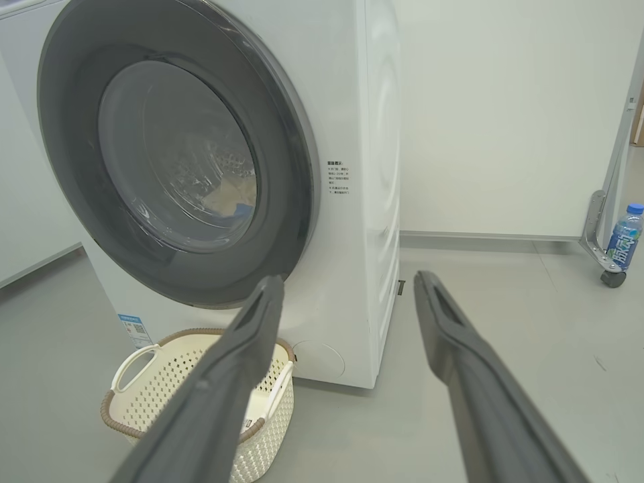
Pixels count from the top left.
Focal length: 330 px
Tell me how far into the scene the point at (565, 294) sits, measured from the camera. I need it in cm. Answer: 87.4
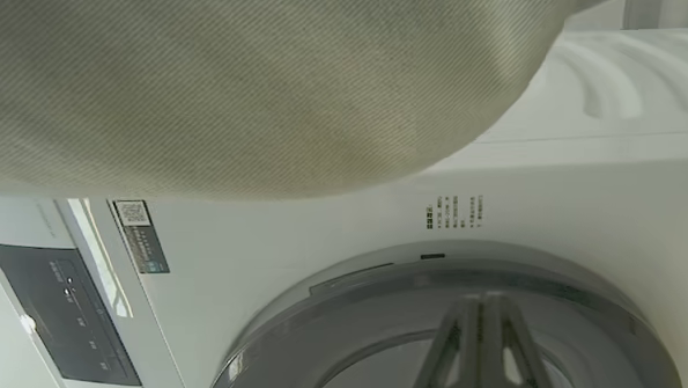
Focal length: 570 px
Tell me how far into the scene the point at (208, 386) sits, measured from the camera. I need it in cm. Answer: 54.7
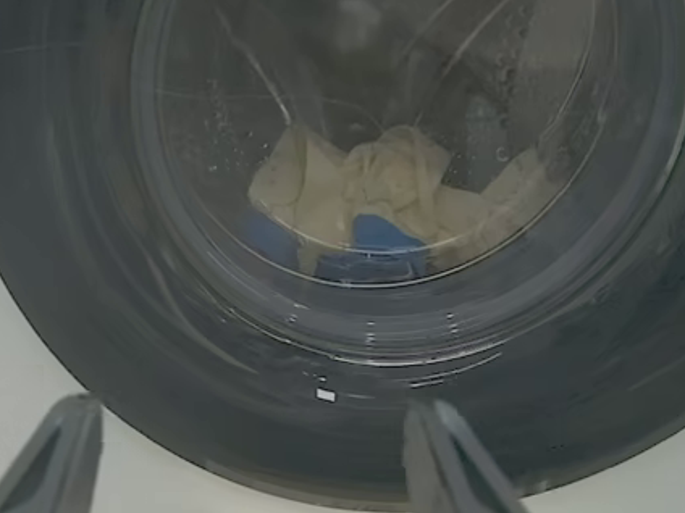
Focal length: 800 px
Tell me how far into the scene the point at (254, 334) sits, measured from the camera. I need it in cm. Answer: 49.7
